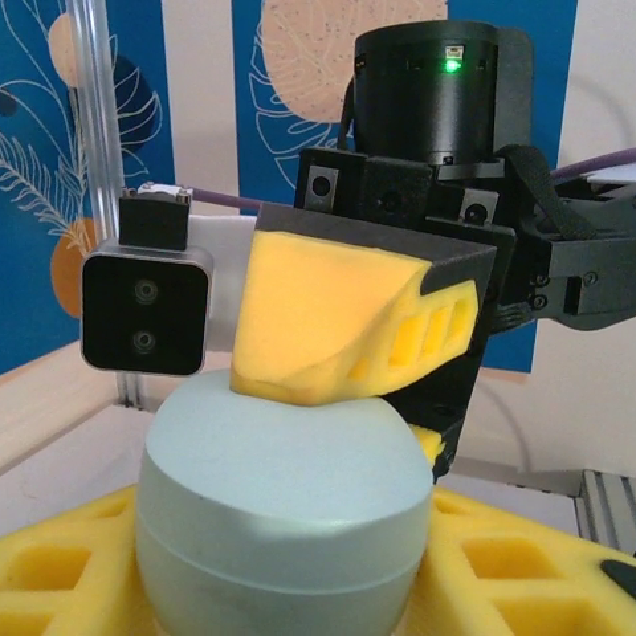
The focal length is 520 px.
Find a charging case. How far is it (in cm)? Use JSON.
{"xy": [281, 513], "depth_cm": 6.4}
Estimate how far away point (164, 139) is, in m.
0.797
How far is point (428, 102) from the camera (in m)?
0.194
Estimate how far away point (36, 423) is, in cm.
78.0
